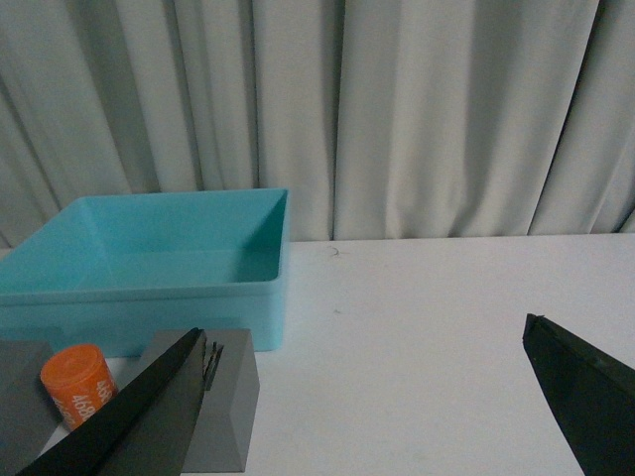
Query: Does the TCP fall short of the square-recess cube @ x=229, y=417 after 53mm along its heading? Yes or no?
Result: yes
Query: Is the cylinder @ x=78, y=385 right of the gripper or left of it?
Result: left
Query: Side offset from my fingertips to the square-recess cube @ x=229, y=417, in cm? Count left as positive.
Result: +7.3
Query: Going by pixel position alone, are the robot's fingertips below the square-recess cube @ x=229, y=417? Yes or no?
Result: no
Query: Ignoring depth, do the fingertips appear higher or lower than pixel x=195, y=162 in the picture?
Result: lower
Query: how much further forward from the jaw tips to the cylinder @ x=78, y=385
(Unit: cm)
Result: 13.8
